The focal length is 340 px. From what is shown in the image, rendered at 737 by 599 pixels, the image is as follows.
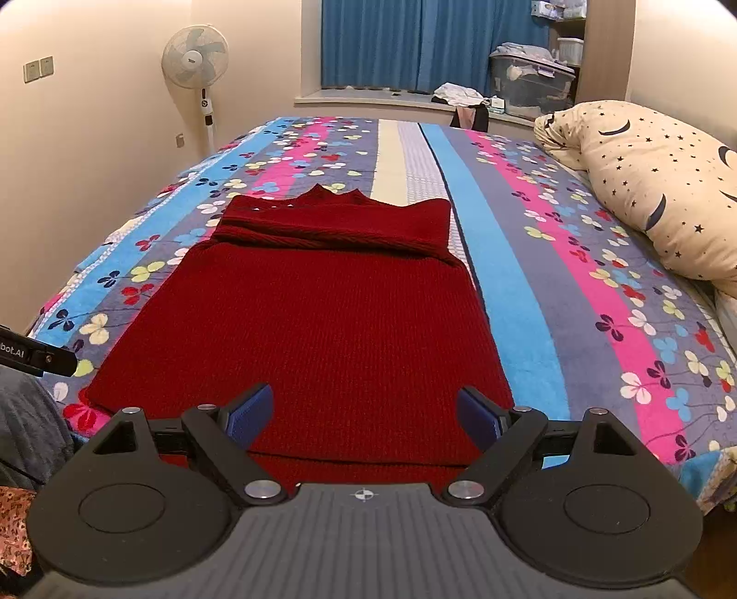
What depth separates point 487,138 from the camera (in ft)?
4.939

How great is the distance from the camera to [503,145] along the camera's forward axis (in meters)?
1.427

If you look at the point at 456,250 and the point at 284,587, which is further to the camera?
the point at 456,250

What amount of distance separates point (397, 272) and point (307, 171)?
586mm

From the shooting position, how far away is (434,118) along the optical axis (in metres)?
2.033

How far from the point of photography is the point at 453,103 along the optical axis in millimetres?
1965

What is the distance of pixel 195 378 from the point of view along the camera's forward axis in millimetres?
380

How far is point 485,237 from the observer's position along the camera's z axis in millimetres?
699

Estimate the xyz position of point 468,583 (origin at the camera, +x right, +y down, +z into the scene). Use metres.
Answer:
(0.014, 0.038, 0.035)

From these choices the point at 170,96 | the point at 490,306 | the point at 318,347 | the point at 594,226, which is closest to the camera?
the point at 318,347

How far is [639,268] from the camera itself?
67.8cm

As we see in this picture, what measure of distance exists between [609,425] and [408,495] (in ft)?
0.202

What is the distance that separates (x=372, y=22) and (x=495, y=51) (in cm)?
99.9

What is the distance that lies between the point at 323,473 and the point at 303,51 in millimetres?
2477

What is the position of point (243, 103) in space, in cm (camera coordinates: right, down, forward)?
(-83.1, -140.9, 196.6)

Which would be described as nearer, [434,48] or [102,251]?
[102,251]

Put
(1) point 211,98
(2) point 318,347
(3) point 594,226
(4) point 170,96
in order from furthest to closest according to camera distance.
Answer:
1. (1) point 211,98
2. (4) point 170,96
3. (3) point 594,226
4. (2) point 318,347

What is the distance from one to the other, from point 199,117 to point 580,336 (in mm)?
2543

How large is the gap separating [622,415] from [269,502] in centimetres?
50.6

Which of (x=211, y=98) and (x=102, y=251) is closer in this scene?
(x=102, y=251)

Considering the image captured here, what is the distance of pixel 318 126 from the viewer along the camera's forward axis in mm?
1456

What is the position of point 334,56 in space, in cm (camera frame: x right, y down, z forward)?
(-25.3, -207.5, 228.4)

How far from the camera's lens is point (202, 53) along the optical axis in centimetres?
147.7
